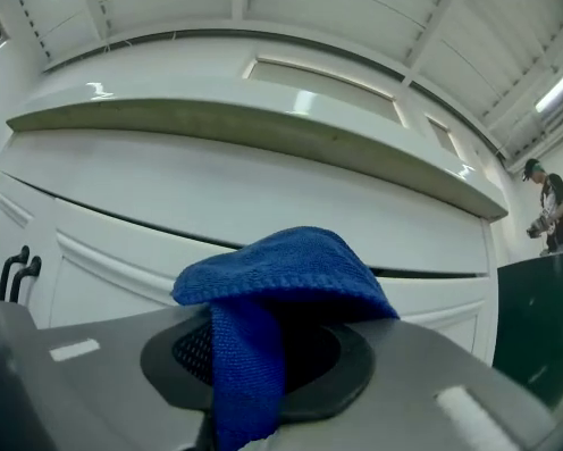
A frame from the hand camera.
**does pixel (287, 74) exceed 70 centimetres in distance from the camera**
Yep

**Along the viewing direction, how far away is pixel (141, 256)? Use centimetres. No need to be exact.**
~10 centimetres

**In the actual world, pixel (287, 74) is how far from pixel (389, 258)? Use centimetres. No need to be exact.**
~178 centimetres

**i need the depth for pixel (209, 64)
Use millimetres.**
~890 millimetres

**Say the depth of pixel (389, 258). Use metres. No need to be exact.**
~0.14 metres

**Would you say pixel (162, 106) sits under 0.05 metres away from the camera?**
Nope

